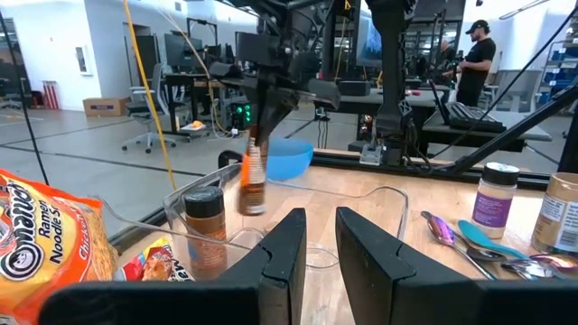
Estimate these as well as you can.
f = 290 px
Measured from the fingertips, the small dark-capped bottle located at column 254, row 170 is 29.1 cm away.
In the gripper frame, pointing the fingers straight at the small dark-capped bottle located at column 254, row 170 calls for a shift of 6.1 cm to the left and 8.5 cm down.
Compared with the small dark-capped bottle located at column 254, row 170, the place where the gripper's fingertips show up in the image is lower.
